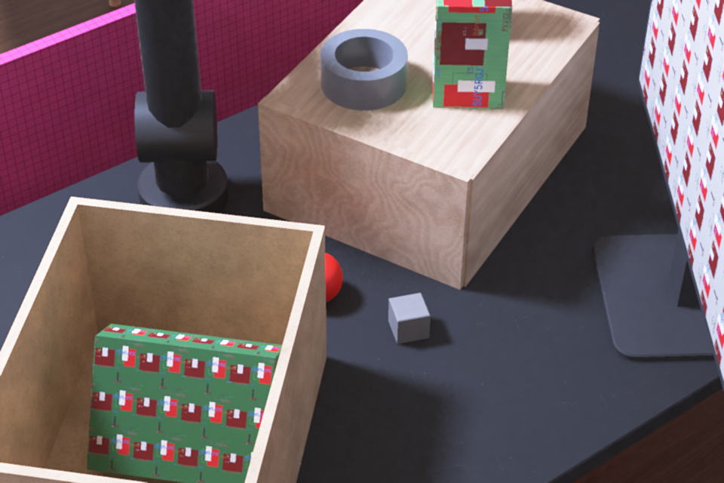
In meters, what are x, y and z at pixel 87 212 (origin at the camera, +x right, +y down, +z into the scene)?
(-0.320, -0.034, 1.779)

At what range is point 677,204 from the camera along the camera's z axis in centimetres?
189.3

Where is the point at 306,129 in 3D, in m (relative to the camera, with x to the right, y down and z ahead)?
(-0.071, -0.143, 1.950)

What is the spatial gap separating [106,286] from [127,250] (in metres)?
0.073

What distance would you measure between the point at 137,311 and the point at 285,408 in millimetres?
345

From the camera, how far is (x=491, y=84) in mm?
1936

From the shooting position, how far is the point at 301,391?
5.617 feet

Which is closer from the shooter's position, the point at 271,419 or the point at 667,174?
the point at 271,419

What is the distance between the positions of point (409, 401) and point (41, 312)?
455mm

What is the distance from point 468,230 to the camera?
6.299 ft

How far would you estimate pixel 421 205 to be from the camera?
192.5 cm

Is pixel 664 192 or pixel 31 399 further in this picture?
pixel 664 192

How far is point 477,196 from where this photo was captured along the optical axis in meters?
1.901

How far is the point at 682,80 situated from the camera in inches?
72.92

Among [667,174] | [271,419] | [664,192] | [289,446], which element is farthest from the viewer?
[664,192]

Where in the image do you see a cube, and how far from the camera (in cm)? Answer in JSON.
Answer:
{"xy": [409, 318], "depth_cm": 188.8}

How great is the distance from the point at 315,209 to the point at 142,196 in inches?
9.31

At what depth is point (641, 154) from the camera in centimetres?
218.6
